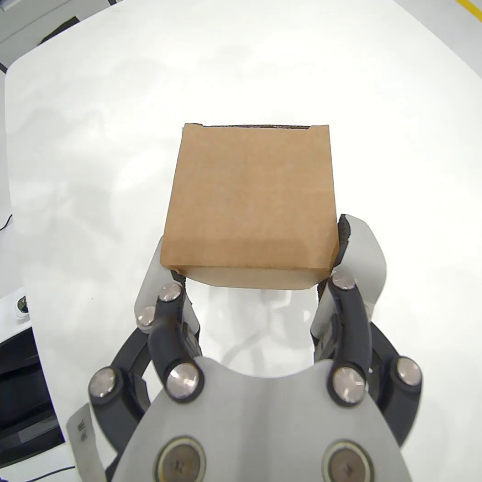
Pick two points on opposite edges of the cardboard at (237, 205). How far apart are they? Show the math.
Actual span ≈ 7.7 cm
Edges: (169, 205), (335, 207)
Apparent span = √((335 - 169)² + (207 - 205)²) = 166 px
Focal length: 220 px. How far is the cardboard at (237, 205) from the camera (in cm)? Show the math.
Distance = focal length × actual span / apparent span = 220 × 7.7 / 166 = 10.2 cm
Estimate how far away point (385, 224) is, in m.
0.218
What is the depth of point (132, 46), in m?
0.309
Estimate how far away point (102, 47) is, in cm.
31.5
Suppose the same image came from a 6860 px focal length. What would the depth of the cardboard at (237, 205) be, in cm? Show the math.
Distance = focal length × actual span / apparent span = 6860 × 7.7 / 166 = 318.2 cm
